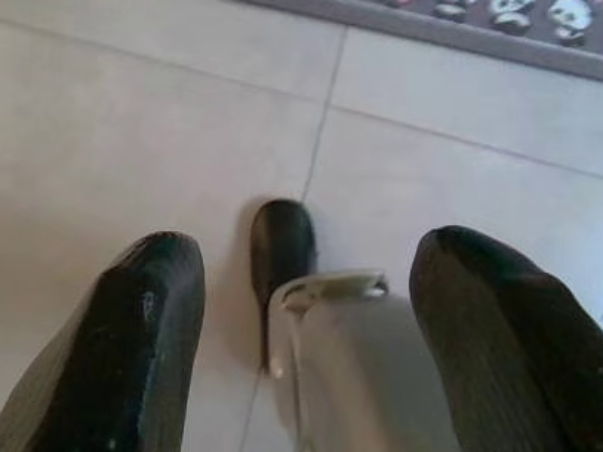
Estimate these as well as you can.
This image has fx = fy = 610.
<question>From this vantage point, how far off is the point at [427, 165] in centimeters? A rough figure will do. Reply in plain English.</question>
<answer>It's 65 centimetres away.</answer>
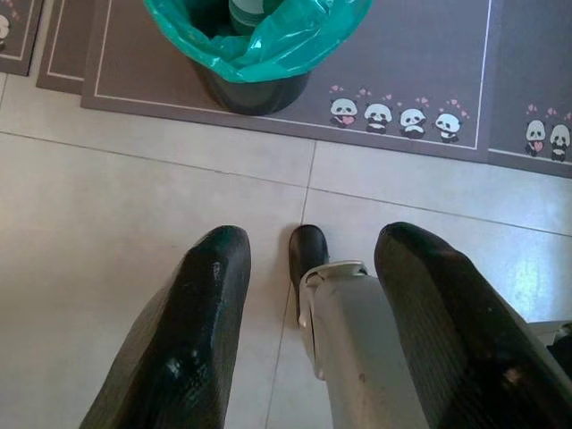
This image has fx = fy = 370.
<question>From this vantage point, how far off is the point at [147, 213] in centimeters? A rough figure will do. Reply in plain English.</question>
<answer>It's 64 centimetres away.</answer>
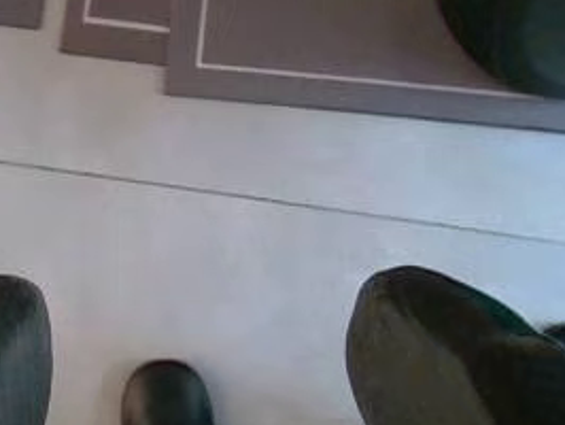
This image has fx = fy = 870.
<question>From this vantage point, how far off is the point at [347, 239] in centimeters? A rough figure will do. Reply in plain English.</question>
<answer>It's 67 centimetres away.</answer>
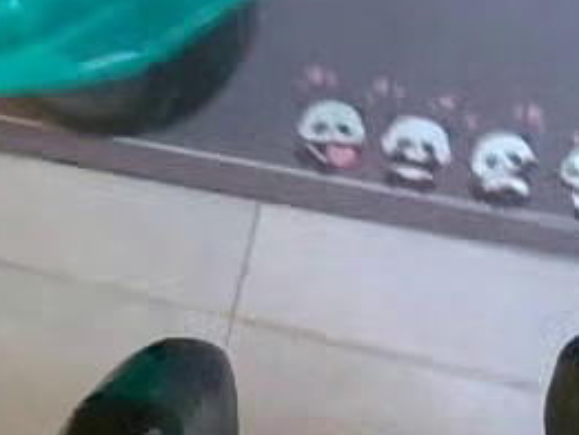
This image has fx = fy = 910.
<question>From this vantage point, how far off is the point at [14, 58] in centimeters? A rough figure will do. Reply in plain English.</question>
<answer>It's 39 centimetres away.</answer>
